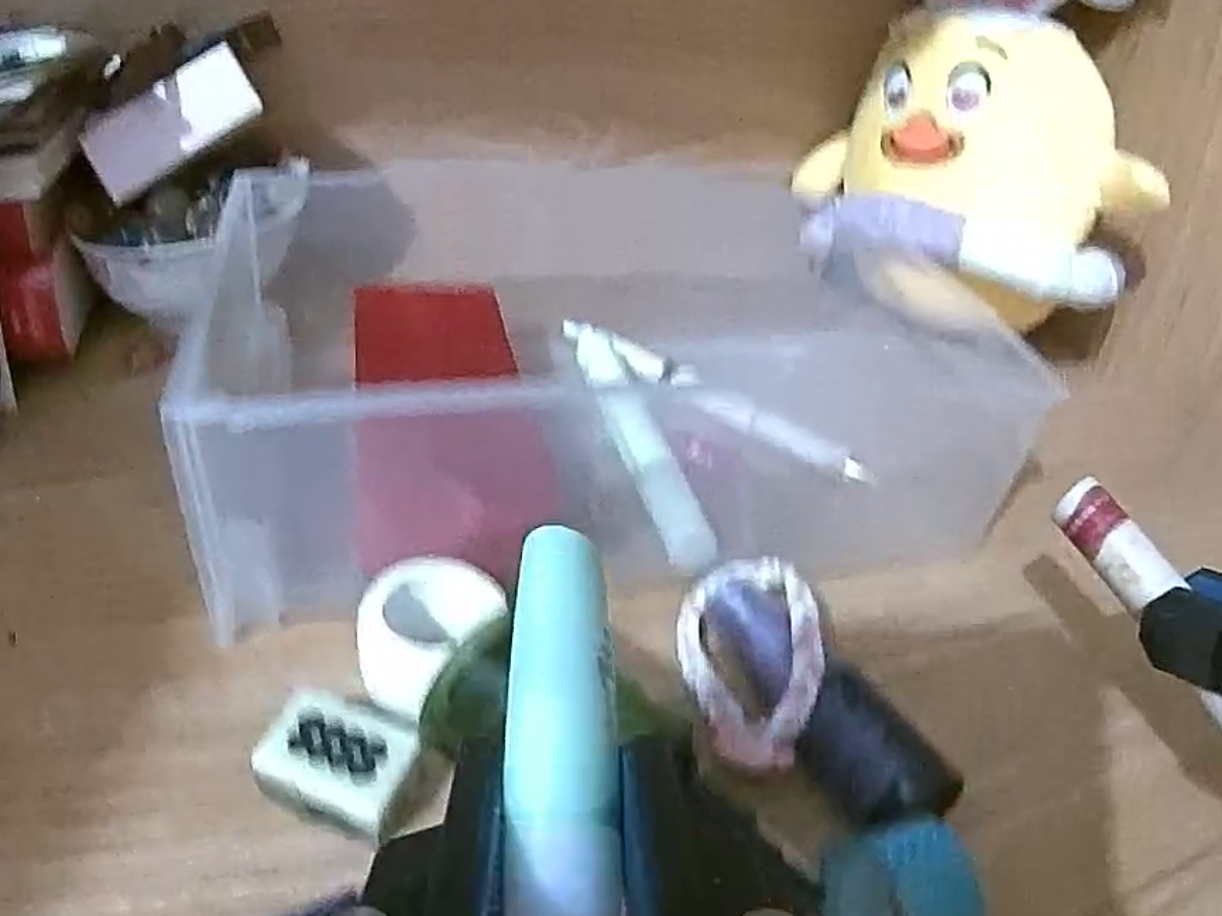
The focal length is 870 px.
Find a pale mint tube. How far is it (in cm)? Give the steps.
Location: (562, 764)
Edges: (504, 788), (619, 783)
Size in the image = sqrt((619 - 504)^2 + (788 - 783)^2) = 115 px
Physical size: about 1.5 cm
Distance = focal length * physical size / size in the image = 870 * 1.5 / 115 = 11.3 cm
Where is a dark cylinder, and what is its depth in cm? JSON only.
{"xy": [879, 764], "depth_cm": 18.8}
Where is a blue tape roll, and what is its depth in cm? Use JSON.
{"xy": [908, 891], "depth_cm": 16.0}
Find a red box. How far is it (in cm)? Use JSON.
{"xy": [435, 340], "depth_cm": 29.1}
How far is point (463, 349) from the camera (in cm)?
29.2
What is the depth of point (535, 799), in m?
0.108
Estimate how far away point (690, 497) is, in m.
0.235
